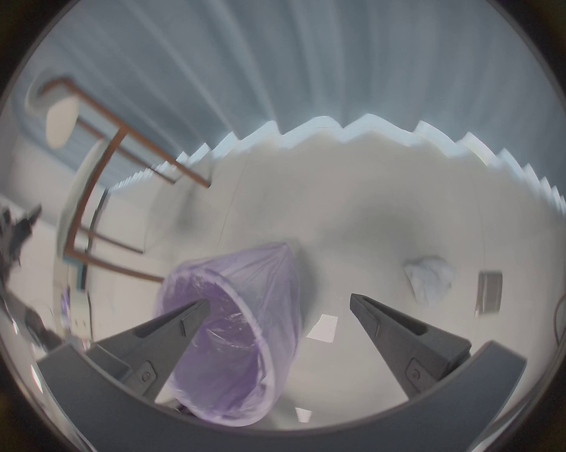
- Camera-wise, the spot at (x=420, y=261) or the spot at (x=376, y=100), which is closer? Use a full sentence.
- Between the spot at (x=420, y=261) and the spot at (x=376, y=100), the lens is nearest to the spot at (x=420, y=261).
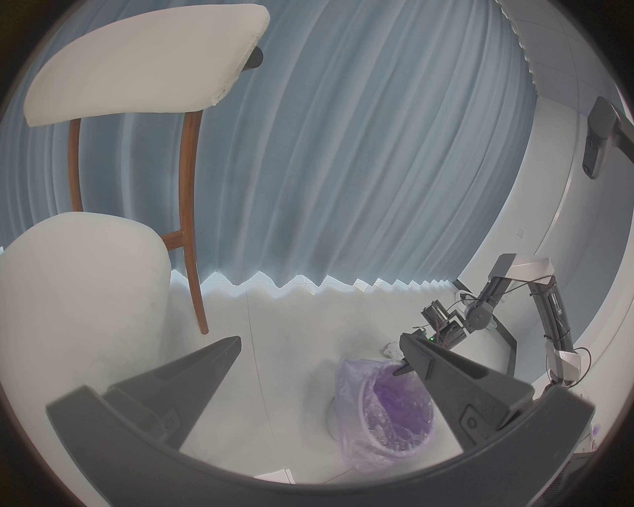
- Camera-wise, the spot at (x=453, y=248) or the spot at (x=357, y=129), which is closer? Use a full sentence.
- Between the spot at (x=453, y=248) and the spot at (x=357, y=129), the lens is nearest to the spot at (x=357, y=129).
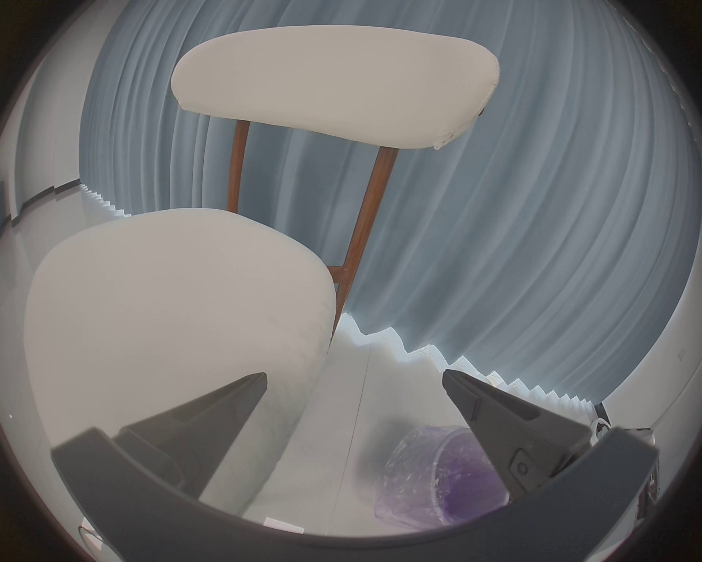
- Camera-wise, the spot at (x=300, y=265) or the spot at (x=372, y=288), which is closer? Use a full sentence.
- Between the spot at (x=300, y=265) and the spot at (x=372, y=288), the lens is nearest to the spot at (x=300, y=265).
